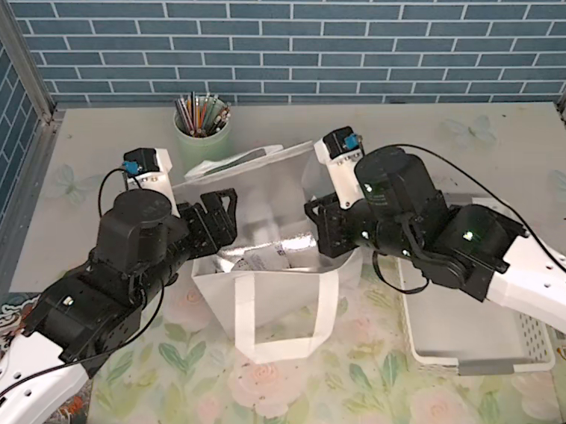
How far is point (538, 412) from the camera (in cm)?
83.3
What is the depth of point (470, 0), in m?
1.067
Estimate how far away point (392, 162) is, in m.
0.559
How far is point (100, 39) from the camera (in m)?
1.135
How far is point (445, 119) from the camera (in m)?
1.233
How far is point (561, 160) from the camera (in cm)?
117.1
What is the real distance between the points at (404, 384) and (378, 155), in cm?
45.7
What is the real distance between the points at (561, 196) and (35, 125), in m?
1.146
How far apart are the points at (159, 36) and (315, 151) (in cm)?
58.9
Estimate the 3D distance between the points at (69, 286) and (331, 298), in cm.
32.6
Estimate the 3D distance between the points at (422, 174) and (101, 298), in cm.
33.5
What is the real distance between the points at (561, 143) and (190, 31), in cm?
82.9
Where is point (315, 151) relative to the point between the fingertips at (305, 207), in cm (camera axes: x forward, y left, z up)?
-6.9, -1.1, 7.7
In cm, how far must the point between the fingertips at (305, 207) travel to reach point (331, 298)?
12.5
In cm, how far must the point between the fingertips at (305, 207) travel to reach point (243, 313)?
16.1
